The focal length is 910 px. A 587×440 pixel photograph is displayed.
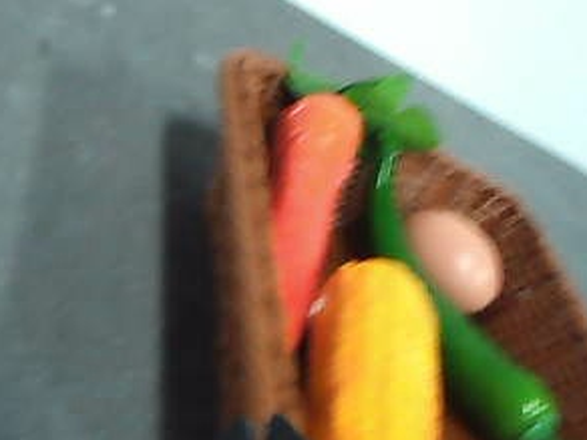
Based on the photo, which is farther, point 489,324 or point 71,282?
point 489,324

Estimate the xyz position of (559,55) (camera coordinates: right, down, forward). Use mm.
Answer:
(238, -148, 829)

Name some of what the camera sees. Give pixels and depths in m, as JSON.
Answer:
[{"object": "green pepper", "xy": [487, 372], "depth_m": 0.391}, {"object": "corn", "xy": [374, 390], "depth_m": 0.301}, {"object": "egg", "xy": [457, 258], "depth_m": 0.451}, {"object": "red-orange carrot", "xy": [310, 201], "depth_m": 0.389}]

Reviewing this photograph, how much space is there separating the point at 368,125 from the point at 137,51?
0.155m

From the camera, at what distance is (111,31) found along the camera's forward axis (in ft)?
1.732

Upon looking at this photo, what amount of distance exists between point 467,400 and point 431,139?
144 millimetres

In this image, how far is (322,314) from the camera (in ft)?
1.146

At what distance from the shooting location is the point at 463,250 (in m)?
0.454

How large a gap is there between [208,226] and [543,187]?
17.37 inches

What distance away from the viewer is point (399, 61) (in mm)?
817

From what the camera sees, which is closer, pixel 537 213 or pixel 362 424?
pixel 362 424

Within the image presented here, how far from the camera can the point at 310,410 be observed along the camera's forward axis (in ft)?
1.019

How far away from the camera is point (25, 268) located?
1.094ft

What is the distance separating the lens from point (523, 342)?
0.445 metres

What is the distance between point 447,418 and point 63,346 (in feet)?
0.570

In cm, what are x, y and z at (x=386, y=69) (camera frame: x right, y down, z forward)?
(8.0, -13.0, 79.0)

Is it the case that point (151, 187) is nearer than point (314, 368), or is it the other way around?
point (314, 368)

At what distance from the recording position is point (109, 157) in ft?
1.389
